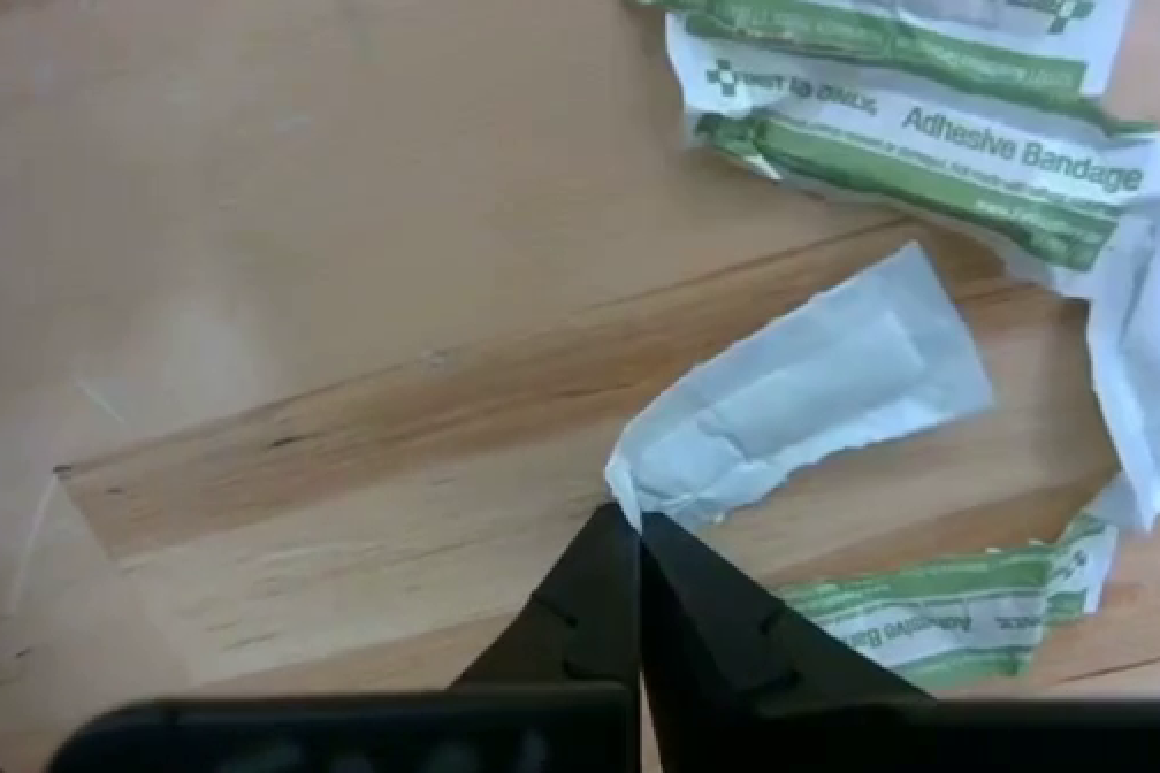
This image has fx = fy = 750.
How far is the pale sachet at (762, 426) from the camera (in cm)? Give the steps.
True span: about 5.1 cm
Endpoints: (619, 505), (960, 318)
Span in pixels = sqrt((960 - 619)^2 + (505 - 318)^2) = 389 px
Distance = focal length * true span / span in pixels = 750 * 5.1 / 389 = 9.8 cm
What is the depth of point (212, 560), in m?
0.114
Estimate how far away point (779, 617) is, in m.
0.073
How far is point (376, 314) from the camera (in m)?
0.097
